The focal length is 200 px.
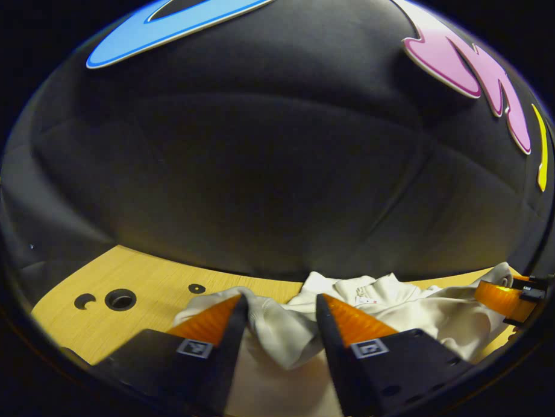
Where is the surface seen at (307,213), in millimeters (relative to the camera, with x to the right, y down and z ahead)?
(28, 6, 180)

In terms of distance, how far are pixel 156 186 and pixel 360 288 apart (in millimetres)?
295

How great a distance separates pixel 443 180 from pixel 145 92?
0.995 feet

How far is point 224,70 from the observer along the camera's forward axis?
0.105 metres

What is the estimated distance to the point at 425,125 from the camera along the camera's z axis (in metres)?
0.115

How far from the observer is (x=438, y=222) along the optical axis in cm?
17.3

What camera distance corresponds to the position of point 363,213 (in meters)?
0.174

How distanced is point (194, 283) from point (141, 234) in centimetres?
11.3

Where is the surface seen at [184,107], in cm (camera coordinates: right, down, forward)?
(-7.7, -9.4, 12.4)

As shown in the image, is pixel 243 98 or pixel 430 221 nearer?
pixel 243 98

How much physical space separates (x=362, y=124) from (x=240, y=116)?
0.093m

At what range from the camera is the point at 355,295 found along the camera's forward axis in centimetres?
22.0

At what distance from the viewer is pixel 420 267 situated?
0.742 feet

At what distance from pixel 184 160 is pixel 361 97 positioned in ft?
0.524

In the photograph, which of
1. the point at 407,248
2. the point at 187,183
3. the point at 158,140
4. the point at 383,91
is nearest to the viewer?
the point at 383,91

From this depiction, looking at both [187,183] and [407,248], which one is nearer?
[187,183]

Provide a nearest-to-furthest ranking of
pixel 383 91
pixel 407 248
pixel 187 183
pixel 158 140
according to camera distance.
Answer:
pixel 383 91 < pixel 158 140 < pixel 187 183 < pixel 407 248

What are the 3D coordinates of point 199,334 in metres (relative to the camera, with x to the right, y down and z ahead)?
(-0.040, 0.072, 0.073)

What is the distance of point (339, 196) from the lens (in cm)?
16.5

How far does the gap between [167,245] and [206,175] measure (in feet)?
0.487

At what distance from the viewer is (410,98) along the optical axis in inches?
4.06

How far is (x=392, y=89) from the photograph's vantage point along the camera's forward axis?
10.1 centimetres

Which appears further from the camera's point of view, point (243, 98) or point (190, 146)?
point (190, 146)
